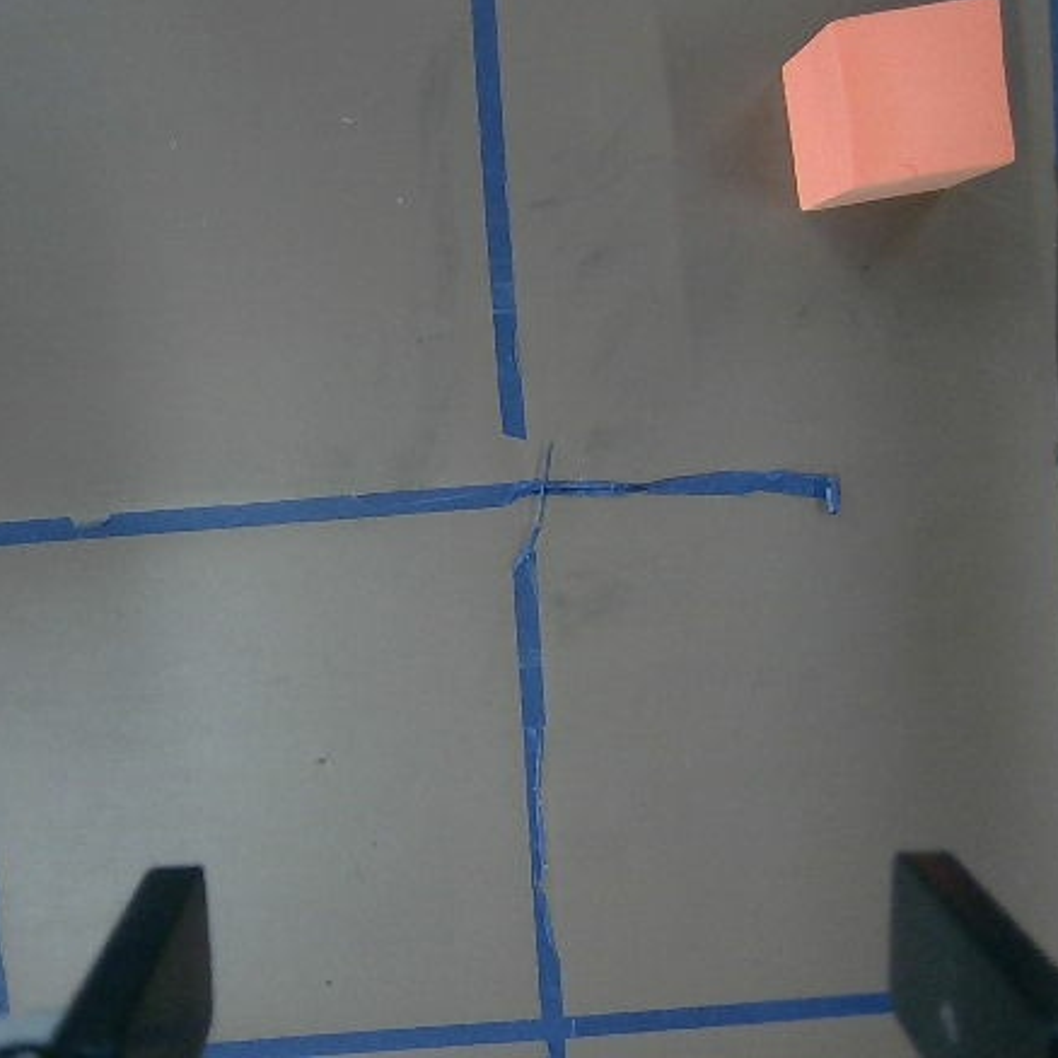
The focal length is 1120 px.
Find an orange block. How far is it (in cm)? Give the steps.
Location: (897, 92)
Edge pixels: (791, 120), (1005, 85)
Apparent span = √((1005 - 791)² + (120 - 85)²) = 217 px
Real span ≈ 7.9 cm
Depth = focal length × real span / apparent span = 1120 × 7.9 / 217 = 40.8 cm
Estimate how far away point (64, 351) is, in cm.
47.1
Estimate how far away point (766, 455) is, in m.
0.474
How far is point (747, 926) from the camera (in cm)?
49.3
